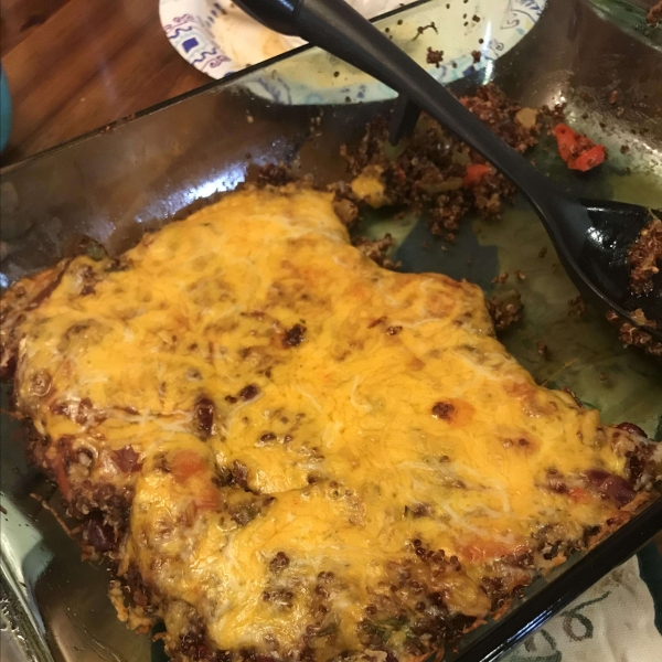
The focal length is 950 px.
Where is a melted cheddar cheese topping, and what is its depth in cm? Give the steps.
Pixel: (303, 431)
Edges: (30, 317), (577, 537)
Span in pixels = sqrt((577 - 30)**2 + (537 - 317)**2) = 590 px
Physical span ~ 19.0 cm
Distance from the camera = focal length * physical span / span in pixels = 950 * 19.0 / 590 = 30.6 cm
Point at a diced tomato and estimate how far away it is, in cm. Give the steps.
Pixel: (577, 149)
Edges: (554, 130), (598, 164)
Span in pixels = sqrt((598 - 554)**2 + (164 - 130)**2) = 56 px
Physical span ~ 2.2 cm
Distance from the camera = focal length * physical span / span in pixels = 950 * 2.2 / 56 = 37.3 cm
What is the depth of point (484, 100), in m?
0.387
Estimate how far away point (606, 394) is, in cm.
32.9
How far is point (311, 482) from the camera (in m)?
0.295
